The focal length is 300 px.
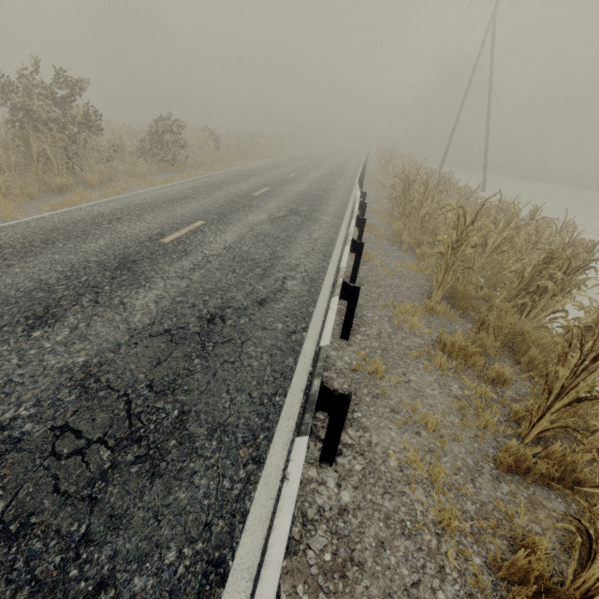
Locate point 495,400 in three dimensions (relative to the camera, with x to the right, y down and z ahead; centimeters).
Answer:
(252, 129, 384)

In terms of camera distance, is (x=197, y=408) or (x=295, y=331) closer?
(x=197, y=408)

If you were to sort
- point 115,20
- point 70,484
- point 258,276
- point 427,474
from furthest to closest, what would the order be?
1. point 115,20
2. point 258,276
3. point 427,474
4. point 70,484

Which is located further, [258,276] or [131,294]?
[258,276]

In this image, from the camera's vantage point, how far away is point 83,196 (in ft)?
32.0

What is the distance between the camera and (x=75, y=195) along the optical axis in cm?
981

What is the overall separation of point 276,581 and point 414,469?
204cm

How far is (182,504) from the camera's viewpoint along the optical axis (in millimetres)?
2252

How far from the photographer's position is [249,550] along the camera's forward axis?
2.09 metres

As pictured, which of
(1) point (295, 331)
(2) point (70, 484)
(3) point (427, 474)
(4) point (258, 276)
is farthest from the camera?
(4) point (258, 276)

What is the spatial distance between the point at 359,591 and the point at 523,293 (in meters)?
5.40

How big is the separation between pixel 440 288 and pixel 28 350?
21.1 ft

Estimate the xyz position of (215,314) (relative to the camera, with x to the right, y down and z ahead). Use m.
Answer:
(-1.23, 0.21, 4.39)

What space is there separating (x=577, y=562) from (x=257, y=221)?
27.1ft

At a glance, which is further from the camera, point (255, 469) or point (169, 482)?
point (255, 469)

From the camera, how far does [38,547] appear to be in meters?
1.93

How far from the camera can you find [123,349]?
3.51 meters

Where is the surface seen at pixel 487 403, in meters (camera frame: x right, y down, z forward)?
(2.35, 1.31, 3.75)

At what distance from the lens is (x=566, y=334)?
200 inches

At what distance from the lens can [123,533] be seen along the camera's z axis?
80.8 inches
